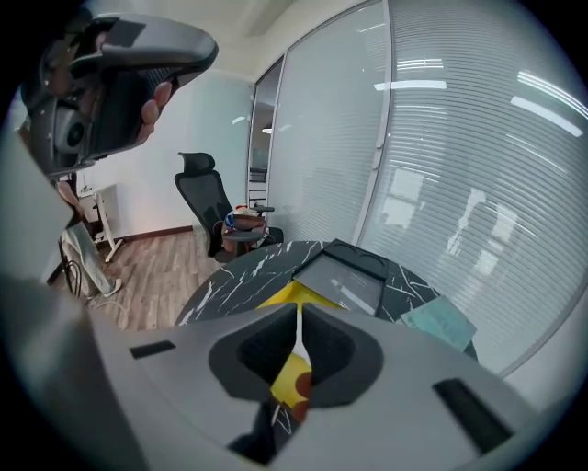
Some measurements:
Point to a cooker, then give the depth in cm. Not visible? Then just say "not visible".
not visible
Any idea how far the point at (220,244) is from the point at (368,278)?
90.9 centimeters.
